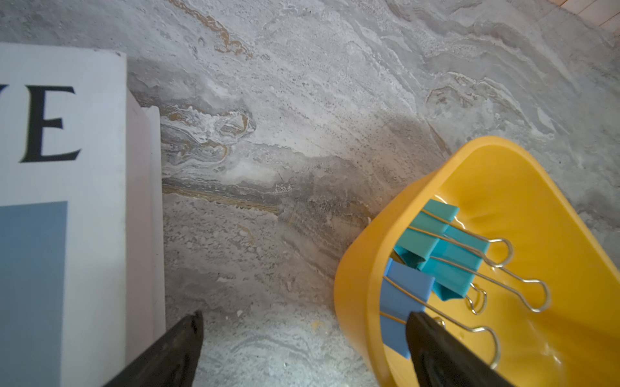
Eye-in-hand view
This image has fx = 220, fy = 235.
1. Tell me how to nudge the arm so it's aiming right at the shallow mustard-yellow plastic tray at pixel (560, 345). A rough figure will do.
right by 21 cm, then down by 9 cm
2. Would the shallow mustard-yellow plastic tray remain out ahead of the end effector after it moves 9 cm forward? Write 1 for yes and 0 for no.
0
